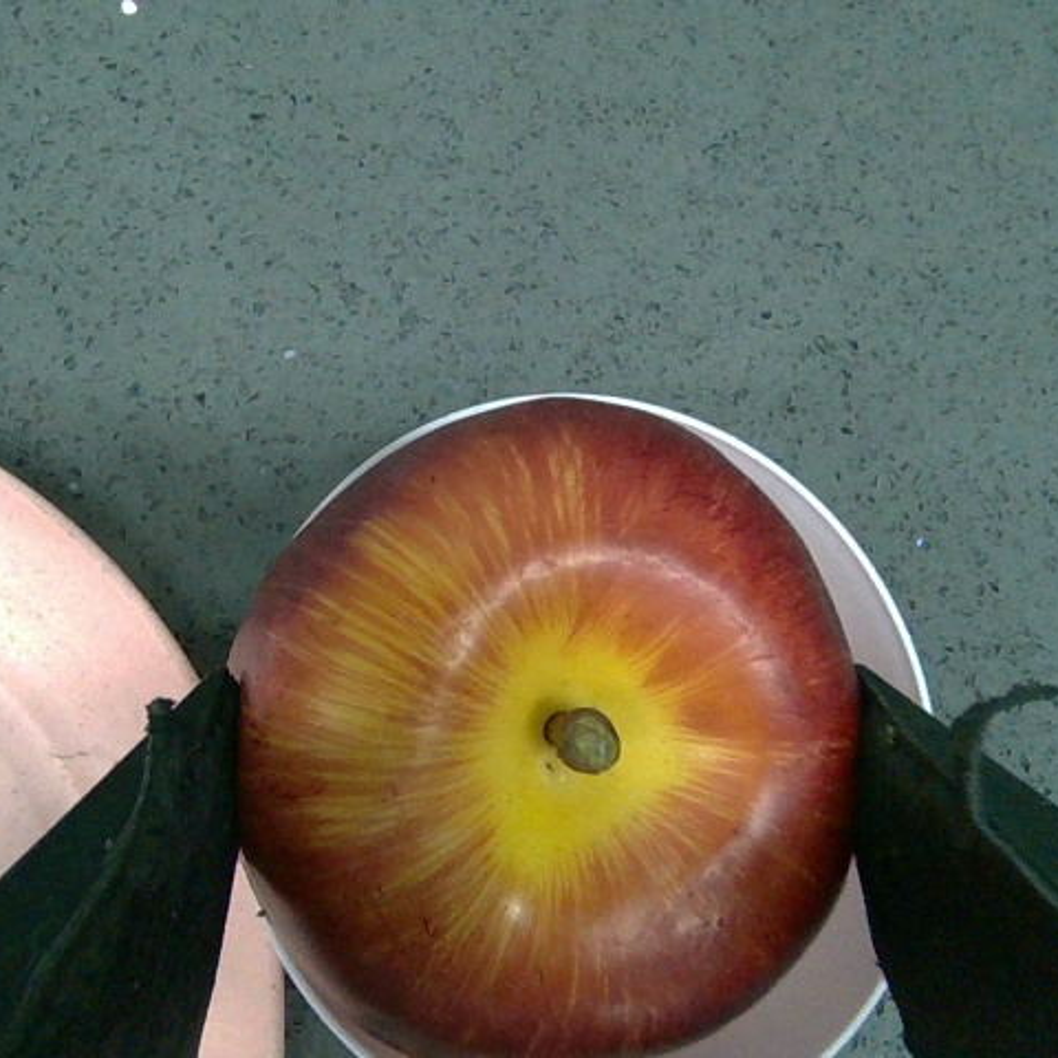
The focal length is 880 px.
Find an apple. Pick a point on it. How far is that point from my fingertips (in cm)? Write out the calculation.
Where the fingertips would meet: pixel (538, 703), depth ≈ 10.2 cm
Apple: pixel (547, 677), depth ≈ 8.7 cm
Ahead = object depth − fingertip depth = 8.7 − 10.2 = -1.5 cm
Right of the fingertips ≈ -0.1 cm
Down from the fingertips ≈ -0.5 cm
Total distance = √(ahead² + right² + down²) = √((-1.5)² + (-0.1)² + (-0.5)²) = 1.6 cm
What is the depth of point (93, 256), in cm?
20.0
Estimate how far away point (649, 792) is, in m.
0.086
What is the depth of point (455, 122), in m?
0.228
